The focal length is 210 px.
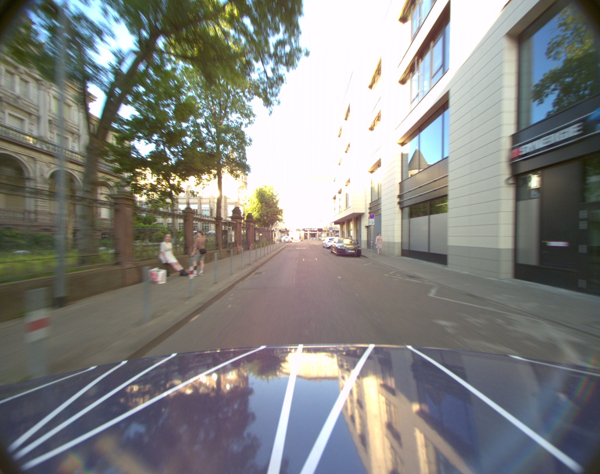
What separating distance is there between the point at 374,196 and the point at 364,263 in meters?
11.5

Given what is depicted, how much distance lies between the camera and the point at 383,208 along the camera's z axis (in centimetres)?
1763

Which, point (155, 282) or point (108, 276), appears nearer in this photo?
point (108, 276)

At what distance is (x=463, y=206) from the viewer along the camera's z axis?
884 centimetres

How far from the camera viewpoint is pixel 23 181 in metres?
18.7

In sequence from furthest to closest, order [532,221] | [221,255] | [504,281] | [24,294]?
[221,255] > [504,281] > [532,221] > [24,294]

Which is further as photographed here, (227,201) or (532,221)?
(227,201)

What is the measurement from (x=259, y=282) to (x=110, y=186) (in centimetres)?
731

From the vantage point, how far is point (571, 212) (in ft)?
18.7

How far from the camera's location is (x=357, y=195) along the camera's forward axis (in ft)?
74.4

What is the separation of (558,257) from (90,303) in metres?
12.1

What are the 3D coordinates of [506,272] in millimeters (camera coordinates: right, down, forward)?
(7071, 1158, 7253)

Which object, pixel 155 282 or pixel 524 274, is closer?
pixel 155 282

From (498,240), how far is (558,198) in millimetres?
1840

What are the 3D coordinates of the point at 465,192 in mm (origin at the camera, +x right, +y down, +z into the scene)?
(6828, -1931, 8743)

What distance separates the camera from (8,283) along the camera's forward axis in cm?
422

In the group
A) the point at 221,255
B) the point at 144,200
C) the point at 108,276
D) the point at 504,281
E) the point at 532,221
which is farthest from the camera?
the point at 221,255

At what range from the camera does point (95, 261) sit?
5.07 m

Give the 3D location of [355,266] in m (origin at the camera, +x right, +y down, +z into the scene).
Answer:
(3.02, 1.48, 11.61)

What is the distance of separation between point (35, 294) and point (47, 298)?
0.19 meters

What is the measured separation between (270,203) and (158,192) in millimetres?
21523

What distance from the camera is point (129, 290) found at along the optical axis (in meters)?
5.78

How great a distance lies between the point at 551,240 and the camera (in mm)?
6171
